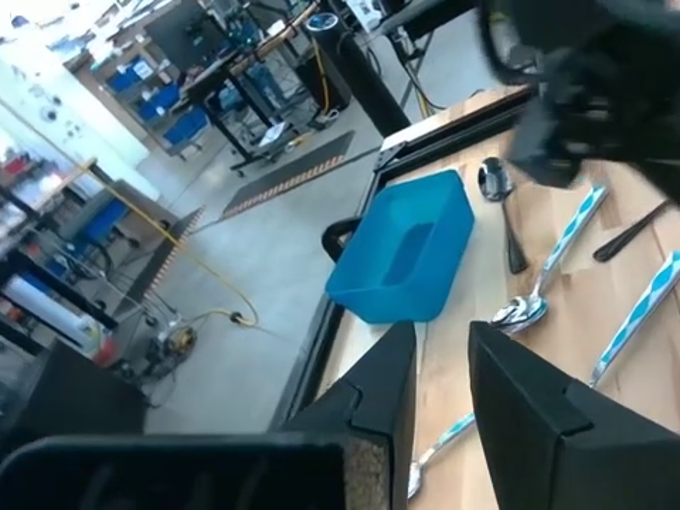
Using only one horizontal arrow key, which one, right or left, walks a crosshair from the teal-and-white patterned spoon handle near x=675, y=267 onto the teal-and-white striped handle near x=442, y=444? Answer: Left.
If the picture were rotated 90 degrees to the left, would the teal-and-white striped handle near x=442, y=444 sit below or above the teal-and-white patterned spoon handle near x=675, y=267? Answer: Below.
